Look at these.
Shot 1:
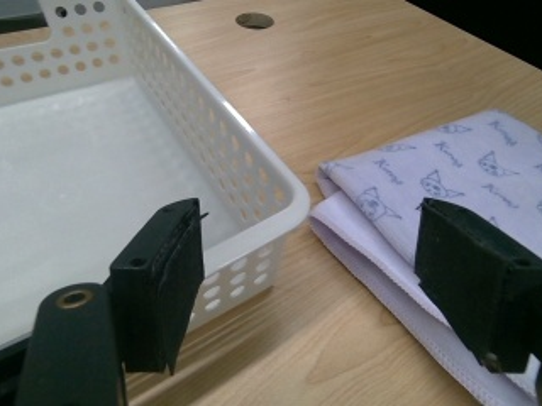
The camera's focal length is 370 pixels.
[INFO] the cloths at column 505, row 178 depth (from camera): 11 inches
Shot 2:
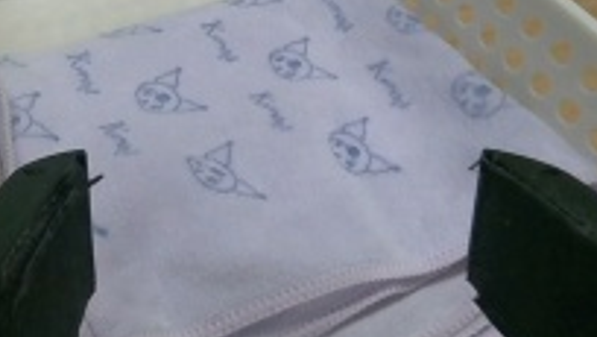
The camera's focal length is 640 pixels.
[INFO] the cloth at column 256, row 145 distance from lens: 9 inches
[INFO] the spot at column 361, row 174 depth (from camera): 10 inches
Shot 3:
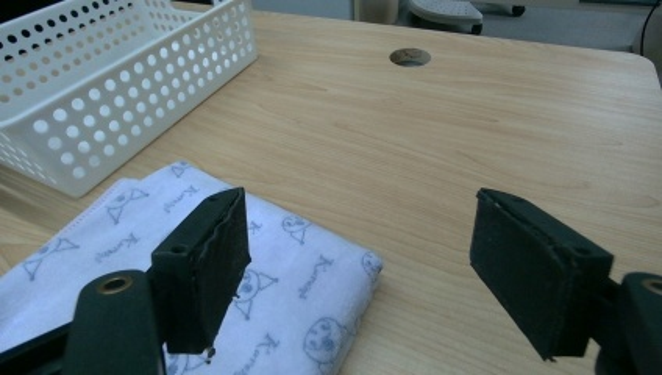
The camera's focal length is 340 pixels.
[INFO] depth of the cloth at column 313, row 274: 7 inches
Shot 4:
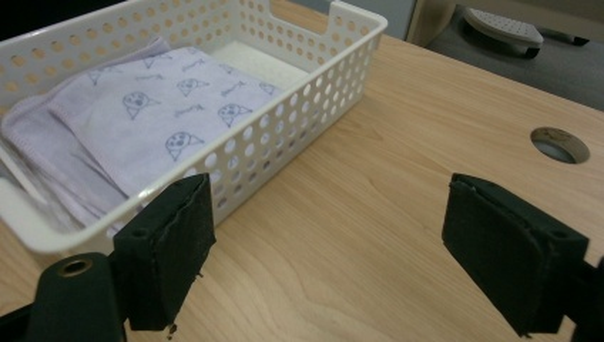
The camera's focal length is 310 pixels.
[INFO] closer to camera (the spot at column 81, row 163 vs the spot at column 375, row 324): the spot at column 375, row 324
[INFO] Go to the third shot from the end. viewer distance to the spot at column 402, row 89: 11 inches
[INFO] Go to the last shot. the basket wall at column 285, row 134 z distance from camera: 9 inches
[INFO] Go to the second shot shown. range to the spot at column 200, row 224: 8 inches
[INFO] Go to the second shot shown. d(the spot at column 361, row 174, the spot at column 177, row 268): 3 inches
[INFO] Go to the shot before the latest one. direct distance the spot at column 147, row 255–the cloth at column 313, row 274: 4 inches
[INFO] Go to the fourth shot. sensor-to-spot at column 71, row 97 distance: 10 inches
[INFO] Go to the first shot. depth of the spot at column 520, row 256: 3 inches
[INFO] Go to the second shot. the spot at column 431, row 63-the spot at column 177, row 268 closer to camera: the spot at column 177, row 268
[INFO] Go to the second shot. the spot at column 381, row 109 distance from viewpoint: 10 inches
